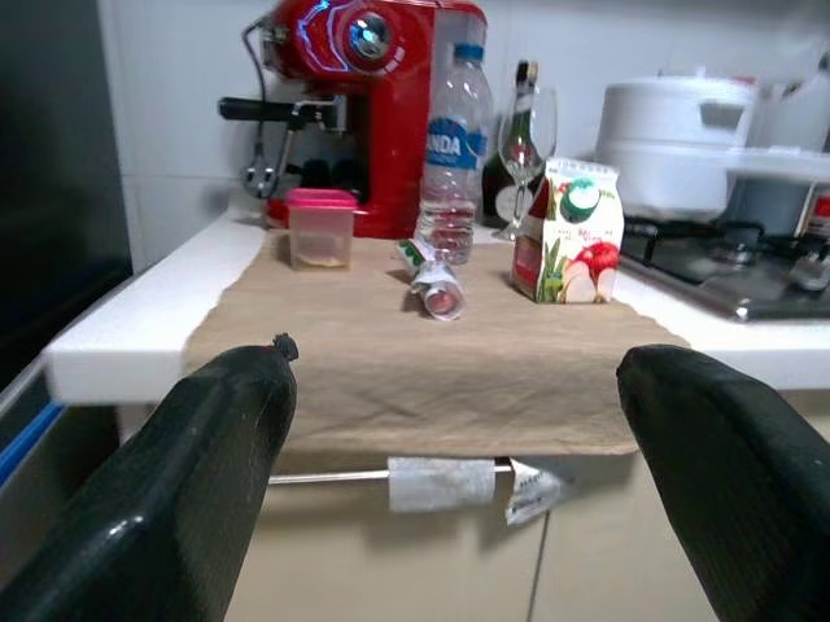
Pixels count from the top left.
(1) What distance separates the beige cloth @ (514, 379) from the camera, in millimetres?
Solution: 329 mm
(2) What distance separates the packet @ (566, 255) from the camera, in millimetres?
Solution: 412 mm
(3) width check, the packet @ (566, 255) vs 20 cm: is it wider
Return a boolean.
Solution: False
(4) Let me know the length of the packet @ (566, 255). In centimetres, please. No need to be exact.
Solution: 12 cm
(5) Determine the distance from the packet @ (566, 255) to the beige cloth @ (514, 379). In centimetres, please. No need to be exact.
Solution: 13 cm
